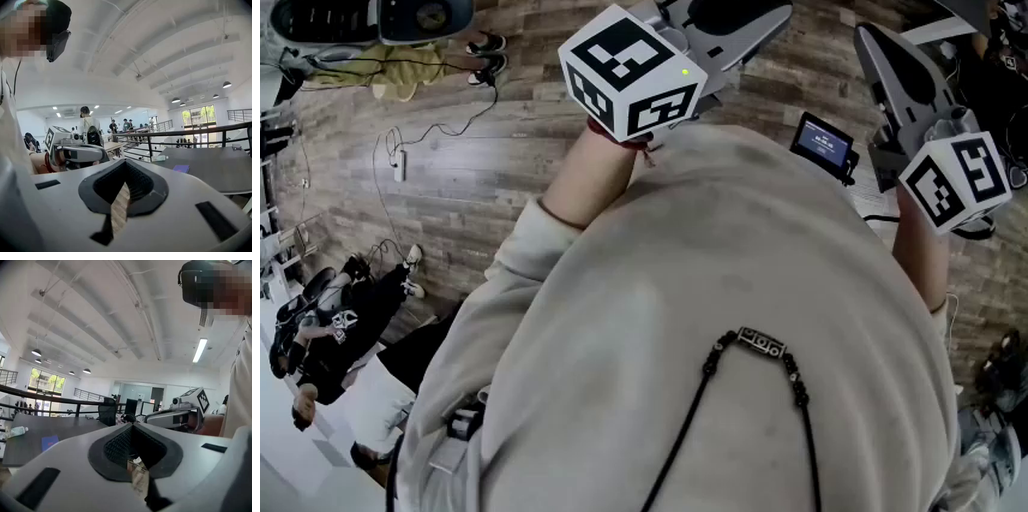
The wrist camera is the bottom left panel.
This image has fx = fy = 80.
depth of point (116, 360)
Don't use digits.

Five hundred fifteen centimetres.

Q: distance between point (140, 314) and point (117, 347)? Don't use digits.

Two hundred forty-one centimetres.

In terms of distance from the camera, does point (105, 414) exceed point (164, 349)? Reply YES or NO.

NO.

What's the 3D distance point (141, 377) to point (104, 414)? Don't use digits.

Three hundred two centimetres.

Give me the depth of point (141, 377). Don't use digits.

Four hundred four centimetres.

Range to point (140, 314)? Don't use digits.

One hundred fifty-seven centimetres.

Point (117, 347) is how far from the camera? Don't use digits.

Three hundred eighty-three centimetres.

